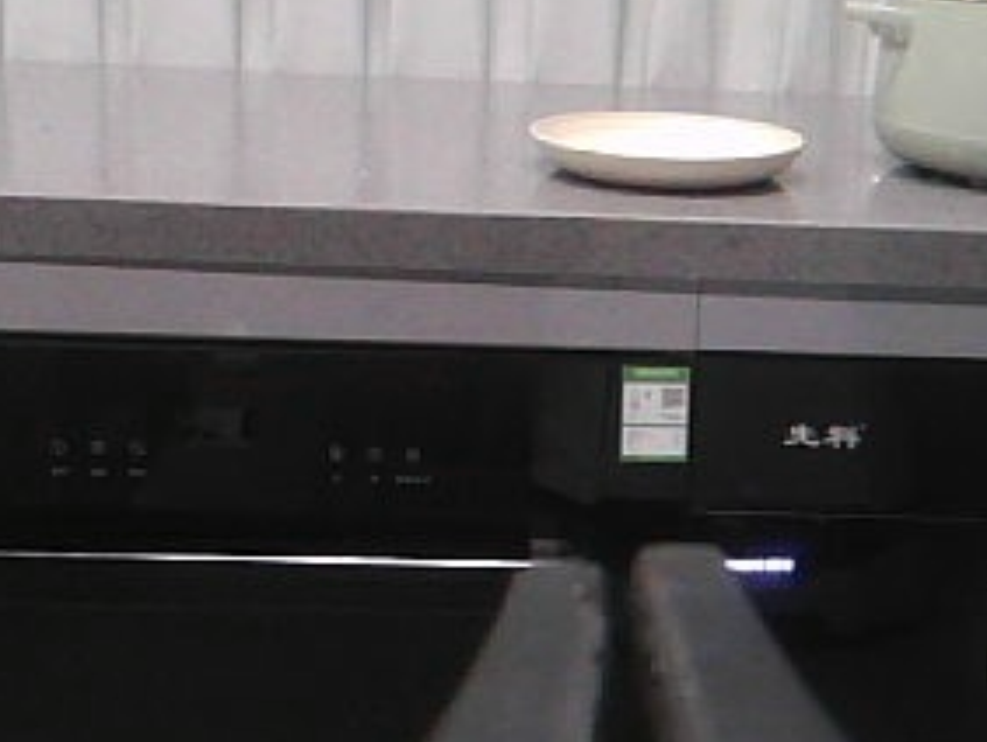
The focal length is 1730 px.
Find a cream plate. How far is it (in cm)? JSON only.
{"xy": [624, 148], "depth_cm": 122.2}
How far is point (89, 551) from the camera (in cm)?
103.6
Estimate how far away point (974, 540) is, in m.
1.134
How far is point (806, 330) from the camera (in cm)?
109.8
